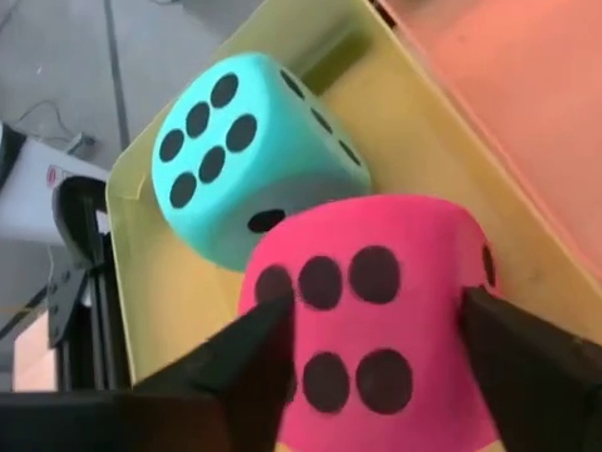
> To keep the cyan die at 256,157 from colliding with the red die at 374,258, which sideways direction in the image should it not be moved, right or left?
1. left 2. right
2
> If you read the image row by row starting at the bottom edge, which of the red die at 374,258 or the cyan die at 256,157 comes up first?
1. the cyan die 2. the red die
2
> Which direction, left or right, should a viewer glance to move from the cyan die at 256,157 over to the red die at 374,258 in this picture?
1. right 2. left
1
